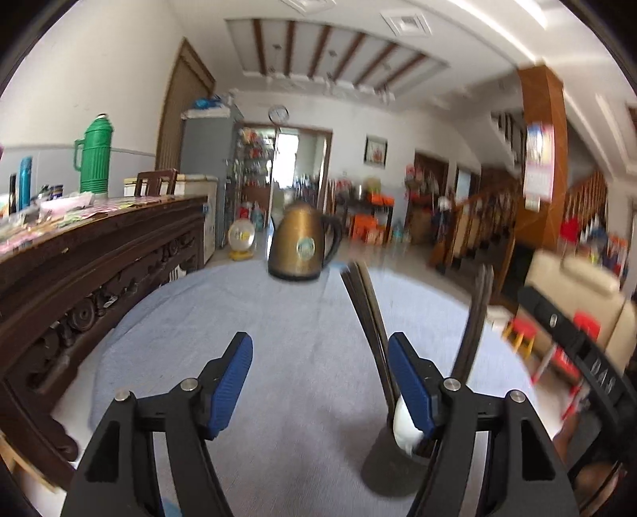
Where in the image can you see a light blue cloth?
[279,318]

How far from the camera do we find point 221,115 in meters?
2.200

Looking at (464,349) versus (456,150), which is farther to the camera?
(456,150)

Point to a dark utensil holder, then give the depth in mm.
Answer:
(392,465), 193 mm

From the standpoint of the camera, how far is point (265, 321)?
0.448 m

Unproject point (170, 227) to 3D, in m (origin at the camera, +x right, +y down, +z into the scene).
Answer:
(-0.415, -0.129, 0.589)

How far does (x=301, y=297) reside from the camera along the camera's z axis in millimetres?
567

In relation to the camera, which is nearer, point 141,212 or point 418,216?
point 141,212

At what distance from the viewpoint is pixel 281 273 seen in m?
0.612

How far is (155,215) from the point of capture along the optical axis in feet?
1.596

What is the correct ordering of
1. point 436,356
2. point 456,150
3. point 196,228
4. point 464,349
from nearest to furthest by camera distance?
1. point 464,349
2. point 436,356
3. point 196,228
4. point 456,150

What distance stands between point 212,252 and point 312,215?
7.349 feet

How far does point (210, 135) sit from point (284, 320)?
271.0 centimetres

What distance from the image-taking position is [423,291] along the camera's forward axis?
704mm

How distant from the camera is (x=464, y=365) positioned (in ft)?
0.562

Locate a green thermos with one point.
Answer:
(94,159)

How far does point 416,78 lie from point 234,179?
2984 millimetres

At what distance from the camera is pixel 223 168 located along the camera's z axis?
2.442 meters

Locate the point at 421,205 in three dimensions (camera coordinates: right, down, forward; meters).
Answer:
(2.175, -1.430, 4.656)

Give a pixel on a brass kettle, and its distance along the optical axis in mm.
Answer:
[301,247], 592 mm

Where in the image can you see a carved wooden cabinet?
[80, 271]

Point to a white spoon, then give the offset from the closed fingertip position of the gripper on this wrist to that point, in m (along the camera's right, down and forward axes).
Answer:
(404, 426), offset (0.057, 0.066, 0.000)

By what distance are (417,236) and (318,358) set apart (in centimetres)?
471.6
